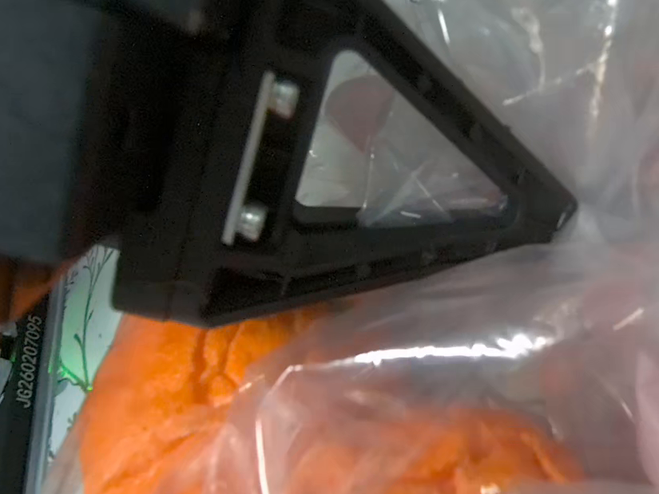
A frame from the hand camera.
- what depth is the spot at pixel <17, 359> at
Answer in centimetres. Digits only.
= 27
- From where this photo was taken, how far away is the spot at pixel <500, 174>, in centimetres? Digits only.
= 10
- Tell me the distance from the camera to the spot at pixel <212, 74>. Answer in centimetres. Digits only.
= 9
